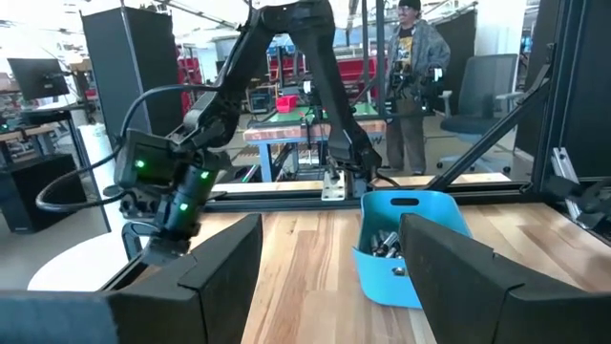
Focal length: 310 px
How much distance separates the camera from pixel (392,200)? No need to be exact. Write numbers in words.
fifty-four centimetres
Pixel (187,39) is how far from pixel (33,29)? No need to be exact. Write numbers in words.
one hundred eighty-three centimetres
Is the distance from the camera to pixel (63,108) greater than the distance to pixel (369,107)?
yes
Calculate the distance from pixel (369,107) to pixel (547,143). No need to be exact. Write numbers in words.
one hundred fifty-five centimetres
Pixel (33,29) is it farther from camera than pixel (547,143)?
yes
